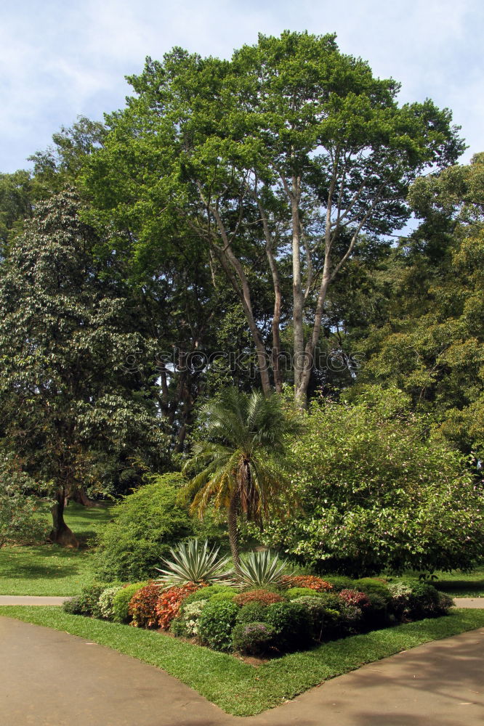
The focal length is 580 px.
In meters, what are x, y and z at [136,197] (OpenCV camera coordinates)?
(-5.21, -8.14, 28.55)

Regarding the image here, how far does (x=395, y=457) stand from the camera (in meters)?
15.7

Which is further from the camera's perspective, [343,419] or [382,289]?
[382,289]

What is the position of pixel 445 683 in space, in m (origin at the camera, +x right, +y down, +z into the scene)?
(2.97, 4.68, 8.45)

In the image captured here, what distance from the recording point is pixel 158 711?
7.21m

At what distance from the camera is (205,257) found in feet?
108

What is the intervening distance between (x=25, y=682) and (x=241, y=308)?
26250 mm

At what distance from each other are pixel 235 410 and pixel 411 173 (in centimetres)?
1909

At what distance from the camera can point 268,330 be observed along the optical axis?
36.0m

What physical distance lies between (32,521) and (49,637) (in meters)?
9.11

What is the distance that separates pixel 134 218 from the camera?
27.1m

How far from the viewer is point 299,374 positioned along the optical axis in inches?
1048

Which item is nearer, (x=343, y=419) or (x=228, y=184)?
(x=343, y=419)

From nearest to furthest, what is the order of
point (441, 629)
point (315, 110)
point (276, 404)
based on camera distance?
point (441, 629), point (276, 404), point (315, 110)

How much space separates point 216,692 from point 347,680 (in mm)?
2048

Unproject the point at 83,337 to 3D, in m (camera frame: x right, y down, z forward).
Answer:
(-6.88, -1.09, 25.12)

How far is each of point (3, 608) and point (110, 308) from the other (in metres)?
15.1

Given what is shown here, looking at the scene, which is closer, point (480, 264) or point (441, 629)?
point (441, 629)

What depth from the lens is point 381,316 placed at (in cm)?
3441

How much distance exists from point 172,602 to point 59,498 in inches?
614

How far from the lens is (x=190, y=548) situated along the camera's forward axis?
1401 cm

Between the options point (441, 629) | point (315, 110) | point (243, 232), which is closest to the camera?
point (441, 629)

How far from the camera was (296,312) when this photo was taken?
89.3ft
